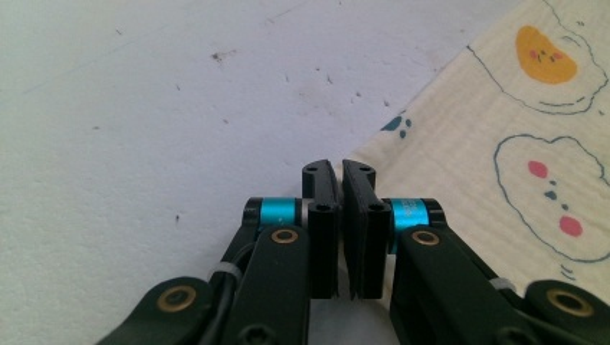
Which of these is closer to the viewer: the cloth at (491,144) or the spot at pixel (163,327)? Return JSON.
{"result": "spot at pixel (163,327)"}

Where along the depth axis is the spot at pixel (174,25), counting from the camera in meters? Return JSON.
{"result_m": 0.175}

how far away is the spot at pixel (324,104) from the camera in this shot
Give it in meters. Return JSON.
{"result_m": 0.150}

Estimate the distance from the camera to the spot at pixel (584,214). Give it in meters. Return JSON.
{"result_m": 0.125}

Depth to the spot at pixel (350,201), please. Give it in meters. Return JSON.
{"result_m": 0.087}

